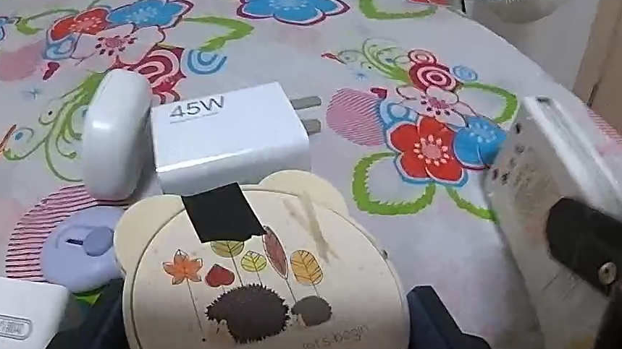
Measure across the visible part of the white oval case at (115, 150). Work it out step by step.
Real size ~ 5.2 cm
Edge pixels: (115, 201), (117, 69)
Size in the image = sqrt((117 - 115)**2 + (201 - 69)**2) = 132 px
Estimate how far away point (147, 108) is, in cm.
17.2
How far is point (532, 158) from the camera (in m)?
0.132
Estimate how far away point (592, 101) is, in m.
1.013
